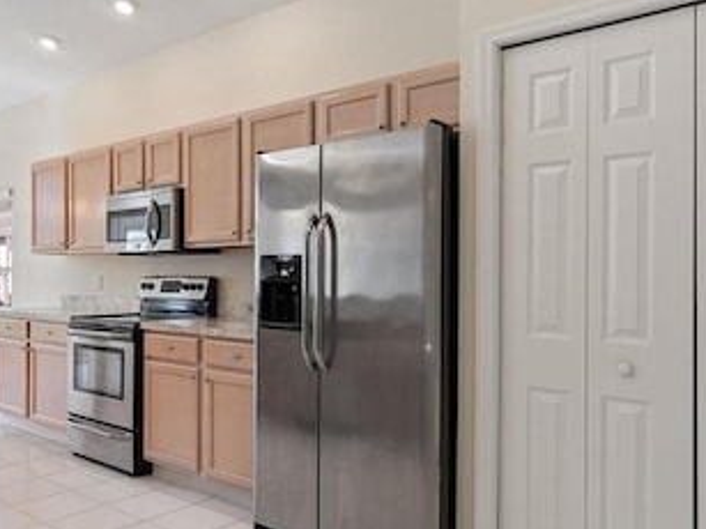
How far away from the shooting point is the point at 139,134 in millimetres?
4696

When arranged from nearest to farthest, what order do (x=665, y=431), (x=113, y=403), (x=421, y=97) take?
(x=665, y=431), (x=421, y=97), (x=113, y=403)

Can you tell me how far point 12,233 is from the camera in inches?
236

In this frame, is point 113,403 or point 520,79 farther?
point 113,403

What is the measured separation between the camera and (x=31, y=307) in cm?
561

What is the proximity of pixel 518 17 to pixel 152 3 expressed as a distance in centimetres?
238

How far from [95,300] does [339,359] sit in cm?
300

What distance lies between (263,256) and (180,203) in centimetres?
137

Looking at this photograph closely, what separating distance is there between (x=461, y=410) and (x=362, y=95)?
1608mm

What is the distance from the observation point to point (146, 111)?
4.66 meters

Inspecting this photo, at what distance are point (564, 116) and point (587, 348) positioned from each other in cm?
83

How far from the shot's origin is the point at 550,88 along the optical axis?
8.30 ft

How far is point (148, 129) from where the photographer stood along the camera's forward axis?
15.2 feet

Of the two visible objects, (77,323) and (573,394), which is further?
(77,323)

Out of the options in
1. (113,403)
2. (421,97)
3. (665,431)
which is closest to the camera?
(665,431)

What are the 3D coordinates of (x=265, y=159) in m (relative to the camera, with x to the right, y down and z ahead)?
(-0.42, -0.49, 3.05)

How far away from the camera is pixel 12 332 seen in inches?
190

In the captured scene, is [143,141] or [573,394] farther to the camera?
[143,141]

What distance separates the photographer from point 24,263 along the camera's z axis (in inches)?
228

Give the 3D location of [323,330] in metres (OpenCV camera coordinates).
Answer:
(-0.14, 0.27, 2.77)

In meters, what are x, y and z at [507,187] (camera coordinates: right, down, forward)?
(0.56, -0.29, 2.60)

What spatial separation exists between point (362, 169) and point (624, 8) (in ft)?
3.44

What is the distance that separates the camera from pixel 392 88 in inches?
127
